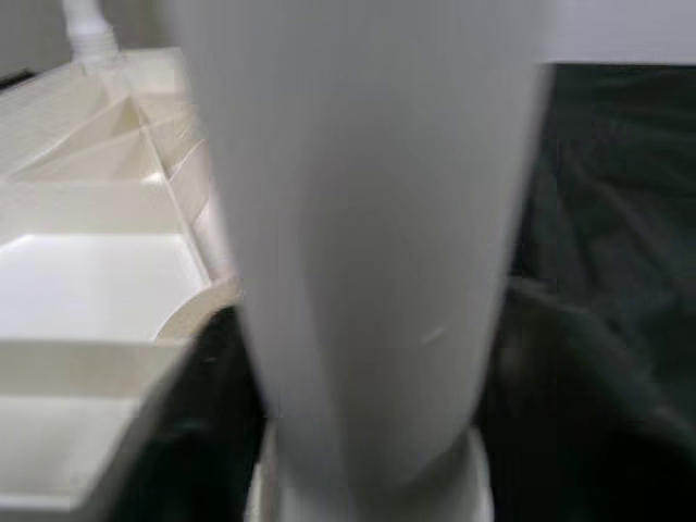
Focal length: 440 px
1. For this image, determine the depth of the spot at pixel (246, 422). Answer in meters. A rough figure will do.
around 0.06 m
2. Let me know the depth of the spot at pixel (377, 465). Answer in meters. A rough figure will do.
around 0.06 m
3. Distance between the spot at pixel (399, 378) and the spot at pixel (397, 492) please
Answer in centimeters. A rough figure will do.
around 2 cm
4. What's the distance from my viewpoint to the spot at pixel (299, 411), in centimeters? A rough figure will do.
around 6 cm
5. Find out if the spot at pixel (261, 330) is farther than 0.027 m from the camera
yes
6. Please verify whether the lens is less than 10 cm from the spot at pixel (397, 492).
yes
